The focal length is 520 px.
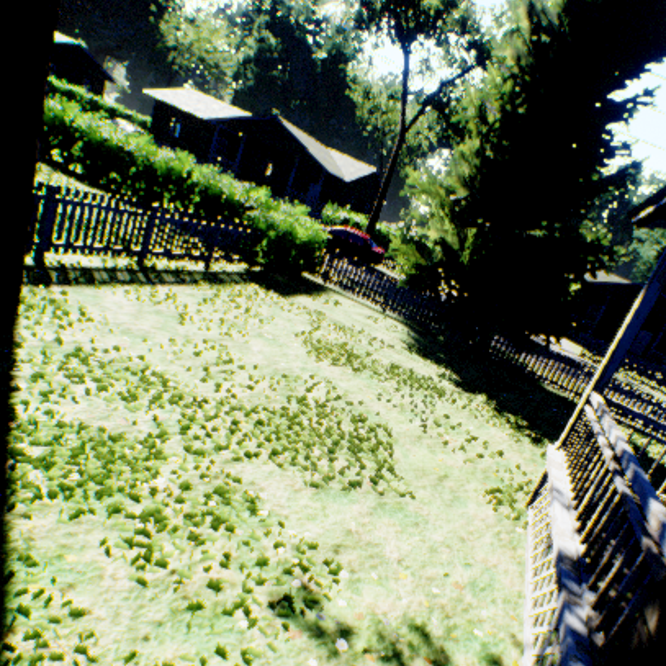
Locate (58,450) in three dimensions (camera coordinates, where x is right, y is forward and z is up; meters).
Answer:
(-2.51, 5.14, -1.12)

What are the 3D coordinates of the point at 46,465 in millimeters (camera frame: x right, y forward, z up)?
(-2470, 4858, -1188)

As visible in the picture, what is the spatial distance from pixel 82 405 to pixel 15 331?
1.92 m

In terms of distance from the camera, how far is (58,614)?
3486 millimetres

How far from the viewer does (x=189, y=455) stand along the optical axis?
585cm

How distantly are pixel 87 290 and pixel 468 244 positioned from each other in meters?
9.26

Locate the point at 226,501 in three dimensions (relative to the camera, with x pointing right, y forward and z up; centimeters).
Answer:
(-103, 516, -167)

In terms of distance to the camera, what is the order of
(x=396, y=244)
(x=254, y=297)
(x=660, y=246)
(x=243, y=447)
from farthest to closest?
(x=660, y=246), (x=396, y=244), (x=254, y=297), (x=243, y=447)

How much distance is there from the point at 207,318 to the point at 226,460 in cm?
531

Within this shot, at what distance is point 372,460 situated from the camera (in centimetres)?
724

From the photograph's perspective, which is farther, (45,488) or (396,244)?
(396,244)

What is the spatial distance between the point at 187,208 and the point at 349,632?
18.8 m

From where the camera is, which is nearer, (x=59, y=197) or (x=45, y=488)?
(x=45, y=488)

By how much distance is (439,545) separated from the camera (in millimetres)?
5685

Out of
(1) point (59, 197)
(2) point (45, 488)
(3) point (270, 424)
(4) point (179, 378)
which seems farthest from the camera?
(1) point (59, 197)

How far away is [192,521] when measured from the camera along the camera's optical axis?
15.4 feet

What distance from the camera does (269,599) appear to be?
413cm

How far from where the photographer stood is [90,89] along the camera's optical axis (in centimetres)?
7161

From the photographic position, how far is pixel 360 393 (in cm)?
986

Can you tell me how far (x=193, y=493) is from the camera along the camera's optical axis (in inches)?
205

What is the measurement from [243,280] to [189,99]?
47314 millimetres

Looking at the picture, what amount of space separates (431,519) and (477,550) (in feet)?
2.22

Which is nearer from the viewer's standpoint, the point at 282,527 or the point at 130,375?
the point at 282,527
